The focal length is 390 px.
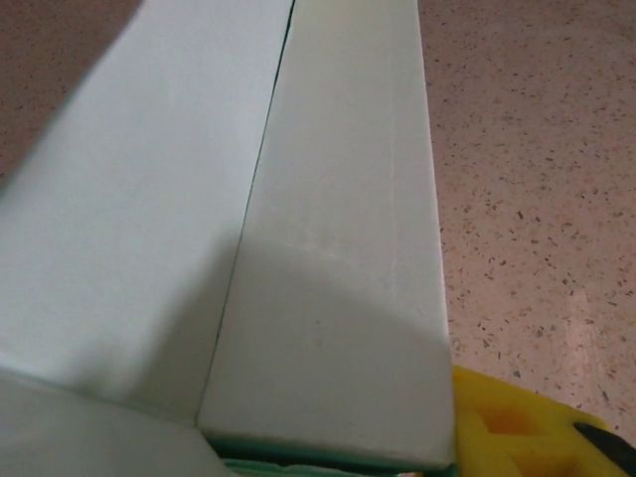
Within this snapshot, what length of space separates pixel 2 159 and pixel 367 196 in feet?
1.073

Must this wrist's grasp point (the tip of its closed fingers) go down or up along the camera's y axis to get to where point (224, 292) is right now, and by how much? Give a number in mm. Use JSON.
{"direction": "up", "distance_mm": 25}

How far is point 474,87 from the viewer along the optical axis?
0.275 m

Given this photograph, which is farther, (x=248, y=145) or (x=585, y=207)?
(x=585, y=207)

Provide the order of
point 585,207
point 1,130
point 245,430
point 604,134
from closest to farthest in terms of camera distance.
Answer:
point 245,430
point 585,207
point 604,134
point 1,130

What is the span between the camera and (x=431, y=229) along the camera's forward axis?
0.077 meters

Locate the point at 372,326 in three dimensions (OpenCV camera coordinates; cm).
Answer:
(0.9, 1.5, 6.4)

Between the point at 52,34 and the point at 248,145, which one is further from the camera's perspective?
the point at 52,34

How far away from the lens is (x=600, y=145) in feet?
0.772

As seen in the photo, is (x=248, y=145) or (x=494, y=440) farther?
(x=248, y=145)

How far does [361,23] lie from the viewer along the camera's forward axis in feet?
0.368

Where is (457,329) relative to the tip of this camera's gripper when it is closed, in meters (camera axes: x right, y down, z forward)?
(0.066, 0.010, 0.093)

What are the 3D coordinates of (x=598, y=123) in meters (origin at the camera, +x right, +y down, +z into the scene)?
(0.180, -0.073, 0.245)

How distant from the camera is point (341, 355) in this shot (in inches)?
2.41

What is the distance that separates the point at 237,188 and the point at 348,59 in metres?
0.053

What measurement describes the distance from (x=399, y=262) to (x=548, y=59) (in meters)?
0.295

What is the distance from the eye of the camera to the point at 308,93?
0.304 feet

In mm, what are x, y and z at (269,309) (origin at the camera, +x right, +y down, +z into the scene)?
(-8, 12, 64)

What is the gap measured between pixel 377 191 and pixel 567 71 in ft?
0.913

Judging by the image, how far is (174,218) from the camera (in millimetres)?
65

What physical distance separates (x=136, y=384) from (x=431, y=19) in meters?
0.362

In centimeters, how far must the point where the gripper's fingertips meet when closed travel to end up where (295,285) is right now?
3.7

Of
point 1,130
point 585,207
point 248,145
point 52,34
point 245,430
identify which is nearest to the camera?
point 245,430

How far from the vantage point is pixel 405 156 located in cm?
8.6

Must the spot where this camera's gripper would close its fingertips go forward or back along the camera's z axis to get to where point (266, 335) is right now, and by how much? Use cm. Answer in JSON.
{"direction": "back", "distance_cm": 3.1}

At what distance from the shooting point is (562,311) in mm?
185

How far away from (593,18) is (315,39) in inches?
12.48
